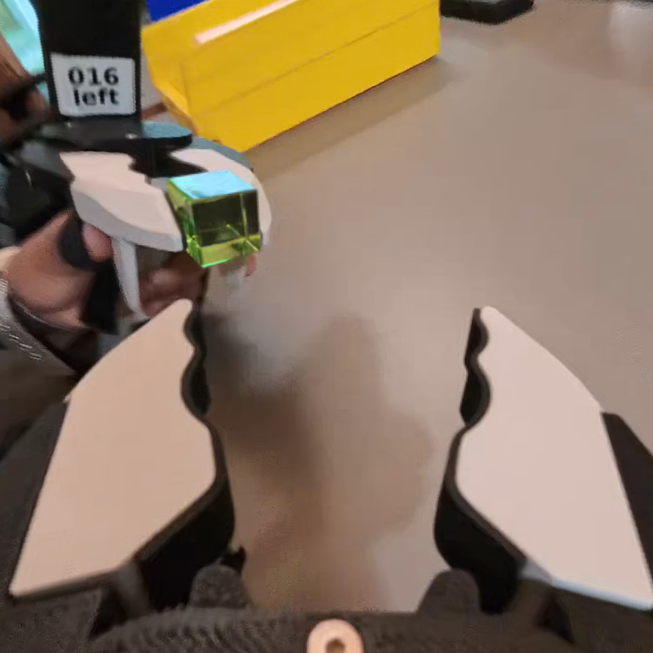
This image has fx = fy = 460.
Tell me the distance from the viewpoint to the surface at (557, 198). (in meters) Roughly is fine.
The camera is 0.29 m from the surface at (557, 198).
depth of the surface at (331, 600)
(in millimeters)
The surface at (331, 600) sits about 168 mm away.
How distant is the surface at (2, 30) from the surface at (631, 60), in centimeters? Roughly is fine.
Somewhere around 663 cm.
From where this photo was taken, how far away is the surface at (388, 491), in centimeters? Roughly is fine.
It's about 19 cm away.
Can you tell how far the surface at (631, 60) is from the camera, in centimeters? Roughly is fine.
I'd estimate 38 cm.
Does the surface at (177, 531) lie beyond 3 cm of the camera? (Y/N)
Y.
